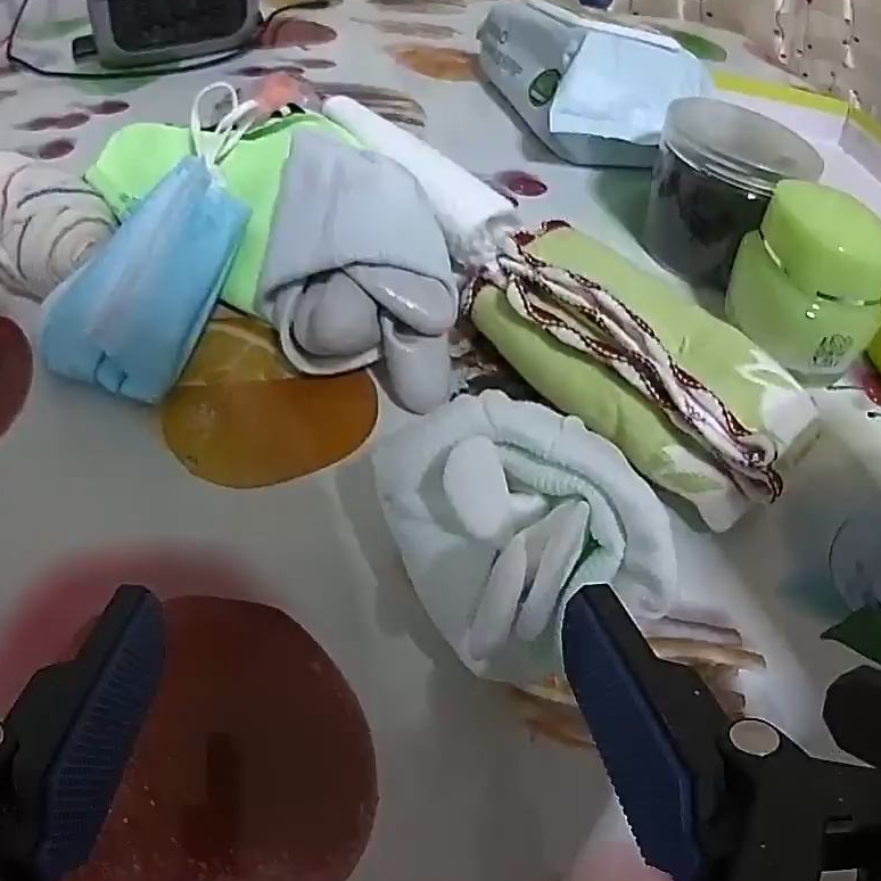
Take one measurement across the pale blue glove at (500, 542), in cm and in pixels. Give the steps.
Real size ≈ 5.0 cm
Opposite edges: (421, 605), (618, 450)
Size in pixels = √((618 - 421)² + (605 - 450)²) = 251 px
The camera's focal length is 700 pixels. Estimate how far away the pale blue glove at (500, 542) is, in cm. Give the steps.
Distance = focal length × real size / size in pixels = 700 × 5.0 / 251 = 13.9 cm
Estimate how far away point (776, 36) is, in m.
0.583
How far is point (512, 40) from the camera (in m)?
0.353
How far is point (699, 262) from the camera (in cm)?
25.4
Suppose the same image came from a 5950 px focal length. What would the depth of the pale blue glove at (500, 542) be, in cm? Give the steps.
Distance = focal length × real size / size in pixels = 5950 × 5.0 / 251 = 118.5 cm
